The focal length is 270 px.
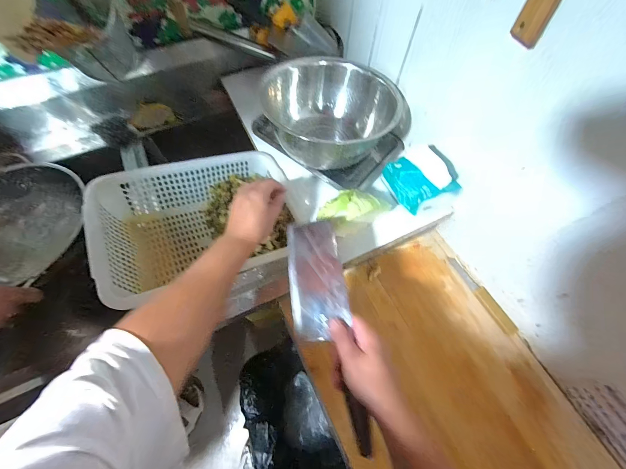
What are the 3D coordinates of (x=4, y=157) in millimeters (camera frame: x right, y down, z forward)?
(-687, -172, 609)

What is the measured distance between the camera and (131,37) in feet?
1.993

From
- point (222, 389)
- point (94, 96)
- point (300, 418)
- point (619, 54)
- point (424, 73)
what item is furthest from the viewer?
point (222, 389)

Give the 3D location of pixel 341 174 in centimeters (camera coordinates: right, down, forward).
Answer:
(6.2, -13.0, 59.0)

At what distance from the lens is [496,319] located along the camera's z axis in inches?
21.04

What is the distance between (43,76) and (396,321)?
0.916 meters

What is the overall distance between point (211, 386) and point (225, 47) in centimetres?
119.9

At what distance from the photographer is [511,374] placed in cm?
50.1

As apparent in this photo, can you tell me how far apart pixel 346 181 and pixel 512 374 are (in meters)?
0.478

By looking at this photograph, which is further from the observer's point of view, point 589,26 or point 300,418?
point 300,418

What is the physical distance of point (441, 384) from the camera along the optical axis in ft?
1.620

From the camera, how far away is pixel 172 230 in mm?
567

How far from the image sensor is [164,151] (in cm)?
71.3

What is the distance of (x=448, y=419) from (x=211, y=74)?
36.33 inches

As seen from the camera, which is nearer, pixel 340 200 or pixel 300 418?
pixel 340 200

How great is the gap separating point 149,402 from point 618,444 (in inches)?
26.88

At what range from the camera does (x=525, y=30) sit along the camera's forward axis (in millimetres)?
309

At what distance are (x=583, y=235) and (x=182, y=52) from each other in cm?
87.4

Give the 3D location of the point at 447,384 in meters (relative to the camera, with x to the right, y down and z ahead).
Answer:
(0.243, 0.271, 0.495)

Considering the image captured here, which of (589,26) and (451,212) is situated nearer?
(589,26)

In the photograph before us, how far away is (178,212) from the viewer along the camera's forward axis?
1.923 feet

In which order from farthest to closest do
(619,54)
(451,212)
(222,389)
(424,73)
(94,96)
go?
(222,389)
(94,96)
(451,212)
(424,73)
(619,54)

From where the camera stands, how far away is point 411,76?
1.702 feet
